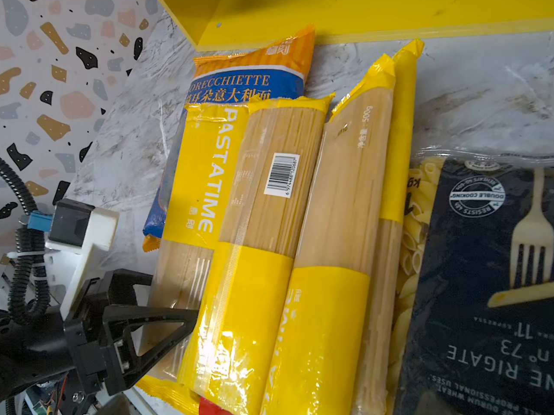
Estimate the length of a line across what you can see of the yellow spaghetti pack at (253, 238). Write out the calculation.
Physical size ≈ 25.8 cm
Opposite edges: (216, 404), (286, 99)
Size in pixels = sqrt((286 - 216)^2 + (404 - 99)^2) = 313 px
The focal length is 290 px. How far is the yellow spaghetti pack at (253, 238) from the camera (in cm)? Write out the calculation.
Distance = focal length * physical size / size in pixels = 290 * 25.8 / 313 = 23.9 cm
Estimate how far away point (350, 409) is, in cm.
17.6
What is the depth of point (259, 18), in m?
0.431
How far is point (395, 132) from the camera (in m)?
0.216
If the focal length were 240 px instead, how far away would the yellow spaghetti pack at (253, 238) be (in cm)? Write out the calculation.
Distance = focal length * physical size / size in pixels = 240 * 25.8 / 313 = 19.8 cm
